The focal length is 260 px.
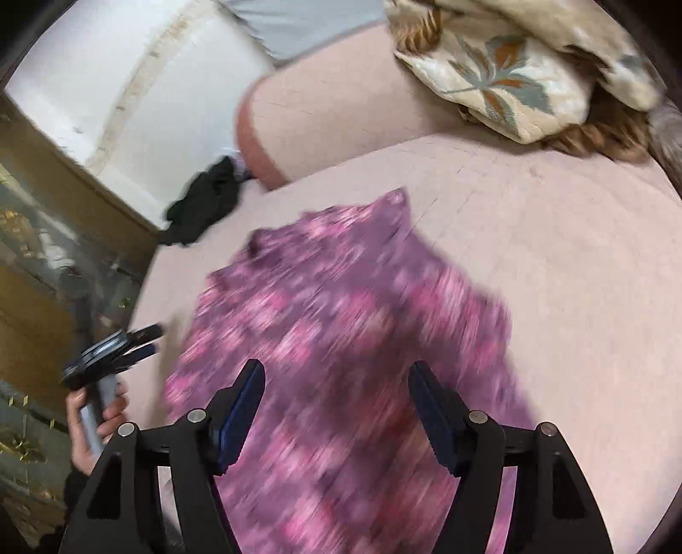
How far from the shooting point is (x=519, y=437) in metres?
0.06

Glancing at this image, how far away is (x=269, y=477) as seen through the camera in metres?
0.21

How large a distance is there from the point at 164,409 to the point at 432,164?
586mm

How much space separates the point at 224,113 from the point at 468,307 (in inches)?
33.19

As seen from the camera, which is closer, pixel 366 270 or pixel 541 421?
pixel 541 421

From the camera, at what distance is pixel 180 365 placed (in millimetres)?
348

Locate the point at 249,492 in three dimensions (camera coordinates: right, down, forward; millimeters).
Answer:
(-91, 208, 202)

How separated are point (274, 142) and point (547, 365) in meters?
0.55

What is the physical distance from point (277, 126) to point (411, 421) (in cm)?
52.4

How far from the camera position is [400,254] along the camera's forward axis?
8.90 inches

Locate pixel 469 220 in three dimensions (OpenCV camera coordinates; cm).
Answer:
(14.3, -7.8, 24.8)

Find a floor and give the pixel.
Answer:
(47,264)

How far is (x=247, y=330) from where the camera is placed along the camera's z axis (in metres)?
0.32

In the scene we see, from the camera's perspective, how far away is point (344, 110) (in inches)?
14.77

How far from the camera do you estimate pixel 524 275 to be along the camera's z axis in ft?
0.63

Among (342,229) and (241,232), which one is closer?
(342,229)

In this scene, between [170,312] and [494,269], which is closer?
[494,269]

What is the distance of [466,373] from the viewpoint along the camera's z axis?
0.544ft

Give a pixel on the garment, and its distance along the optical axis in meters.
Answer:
(341, 307), 0.260 meters
